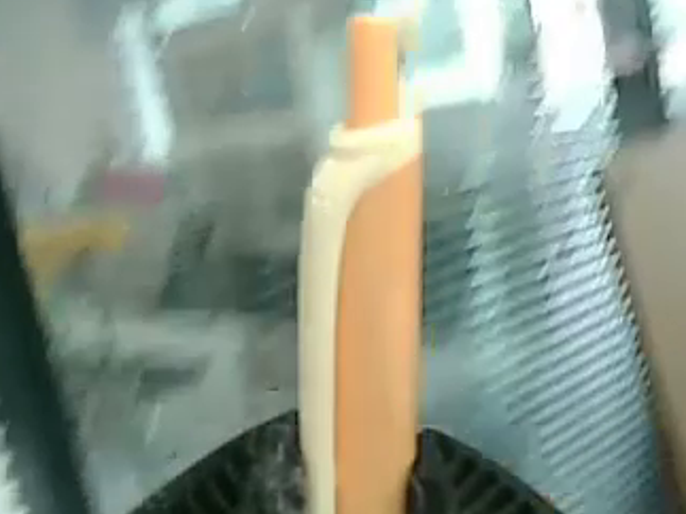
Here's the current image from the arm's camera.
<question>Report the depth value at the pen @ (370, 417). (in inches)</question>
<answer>4.9 inches</answer>
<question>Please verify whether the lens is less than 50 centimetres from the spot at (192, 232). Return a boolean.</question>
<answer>false</answer>
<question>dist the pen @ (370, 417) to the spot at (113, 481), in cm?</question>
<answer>68.7 centimetres</answer>
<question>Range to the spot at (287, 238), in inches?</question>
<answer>34.1 inches</answer>
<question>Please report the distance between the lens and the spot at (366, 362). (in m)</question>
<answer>0.123 metres</answer>
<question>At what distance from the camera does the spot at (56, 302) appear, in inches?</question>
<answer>28.8 inches</answer>
